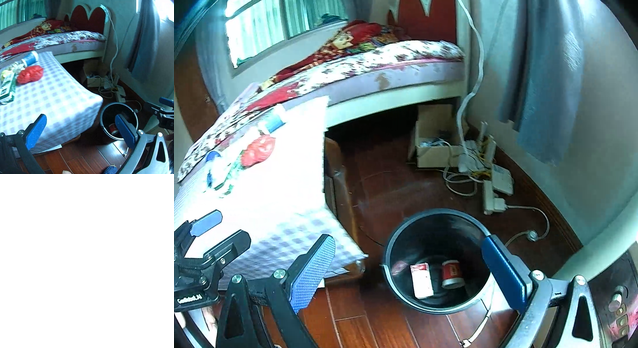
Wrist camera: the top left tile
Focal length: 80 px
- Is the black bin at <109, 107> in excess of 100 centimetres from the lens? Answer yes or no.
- No
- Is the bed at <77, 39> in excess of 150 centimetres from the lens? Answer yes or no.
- No
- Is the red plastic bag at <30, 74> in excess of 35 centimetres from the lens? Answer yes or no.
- No
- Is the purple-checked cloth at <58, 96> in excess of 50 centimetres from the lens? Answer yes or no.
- No
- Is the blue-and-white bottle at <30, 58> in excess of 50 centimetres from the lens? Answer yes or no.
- No
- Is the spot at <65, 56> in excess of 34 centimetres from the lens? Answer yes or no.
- Yes
